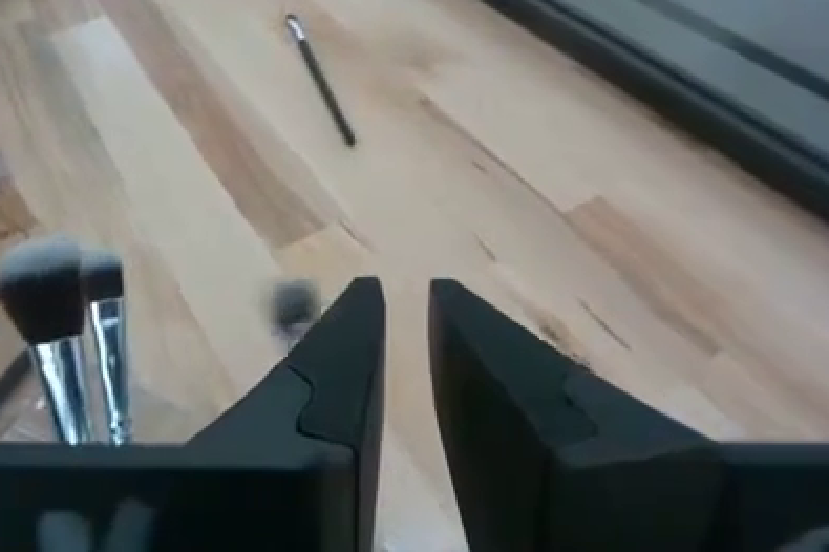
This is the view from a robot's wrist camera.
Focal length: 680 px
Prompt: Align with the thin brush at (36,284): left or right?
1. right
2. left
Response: 2

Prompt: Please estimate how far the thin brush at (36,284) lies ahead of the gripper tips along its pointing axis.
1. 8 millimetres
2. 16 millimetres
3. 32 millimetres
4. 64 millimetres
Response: 4

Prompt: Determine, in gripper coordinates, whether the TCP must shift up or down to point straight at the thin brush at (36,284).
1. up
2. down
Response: 2

